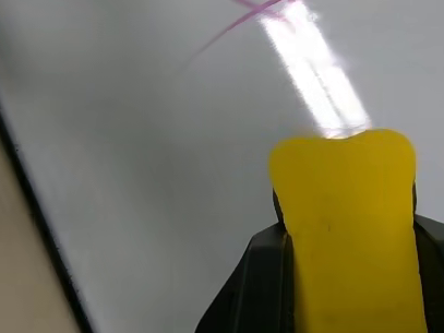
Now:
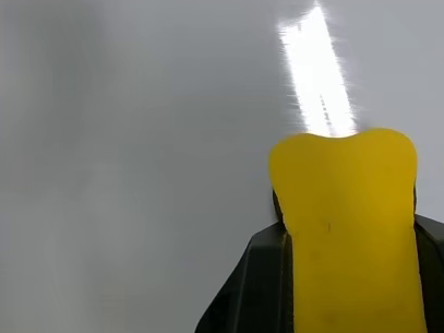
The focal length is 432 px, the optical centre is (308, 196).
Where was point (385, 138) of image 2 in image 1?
moved
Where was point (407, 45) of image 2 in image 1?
out of view
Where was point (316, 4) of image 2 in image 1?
out of view
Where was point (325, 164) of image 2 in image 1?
moved
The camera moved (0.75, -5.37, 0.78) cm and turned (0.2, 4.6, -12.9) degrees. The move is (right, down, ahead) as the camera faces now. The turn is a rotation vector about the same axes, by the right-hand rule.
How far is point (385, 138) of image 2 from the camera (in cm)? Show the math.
Match in image 1: it moved, so can't triangulate
Depth ≈ 9.6 cm
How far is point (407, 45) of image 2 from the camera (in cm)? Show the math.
Match in image 1: out of view, so can't triangulate
Depth ≈ 13.9 cm
